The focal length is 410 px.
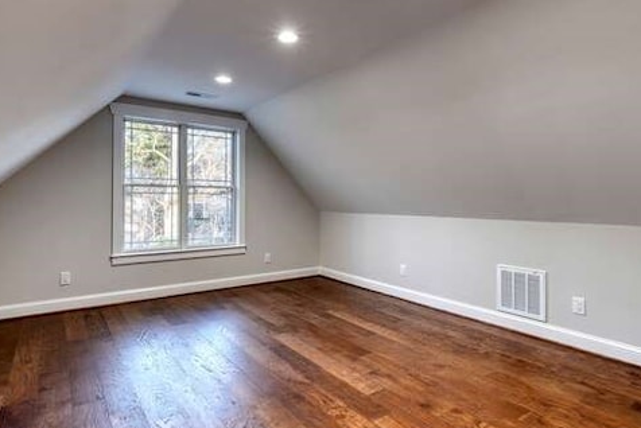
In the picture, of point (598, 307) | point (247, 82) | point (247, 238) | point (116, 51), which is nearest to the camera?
point (116, 51)

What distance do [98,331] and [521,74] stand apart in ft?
12.2

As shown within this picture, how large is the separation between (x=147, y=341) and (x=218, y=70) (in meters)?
2.28

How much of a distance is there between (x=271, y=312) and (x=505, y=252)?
7.44 feet

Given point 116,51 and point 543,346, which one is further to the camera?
point 543,346

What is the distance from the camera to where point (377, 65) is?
299 cm

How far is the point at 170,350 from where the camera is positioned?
3.12 meters

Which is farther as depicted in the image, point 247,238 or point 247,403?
point 247,238

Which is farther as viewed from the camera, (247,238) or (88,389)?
(247,238)

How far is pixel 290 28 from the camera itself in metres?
2.53

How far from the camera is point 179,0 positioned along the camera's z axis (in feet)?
6.99

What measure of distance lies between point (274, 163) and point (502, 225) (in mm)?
2926

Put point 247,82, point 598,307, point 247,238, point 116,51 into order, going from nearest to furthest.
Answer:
1. point 116,51
2. point 598,307
3. point 247,82
4. point 247,238

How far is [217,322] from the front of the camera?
3.78 m

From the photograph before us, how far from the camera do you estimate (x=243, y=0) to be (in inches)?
86.1

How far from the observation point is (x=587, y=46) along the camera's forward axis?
6.86 feet

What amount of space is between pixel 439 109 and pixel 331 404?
6.96 ft

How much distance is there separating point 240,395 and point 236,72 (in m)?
2.47

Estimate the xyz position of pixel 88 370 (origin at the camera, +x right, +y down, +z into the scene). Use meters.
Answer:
(-1.54, 1.04, 2.73)

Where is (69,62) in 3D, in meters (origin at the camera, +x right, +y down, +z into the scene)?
(-1.12, -0.68, 1.79)

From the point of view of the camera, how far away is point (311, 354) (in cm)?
306

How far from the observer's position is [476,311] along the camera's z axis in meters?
3.93

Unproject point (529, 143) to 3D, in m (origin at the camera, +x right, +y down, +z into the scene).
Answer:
(1.43, -0.49, 2.81)
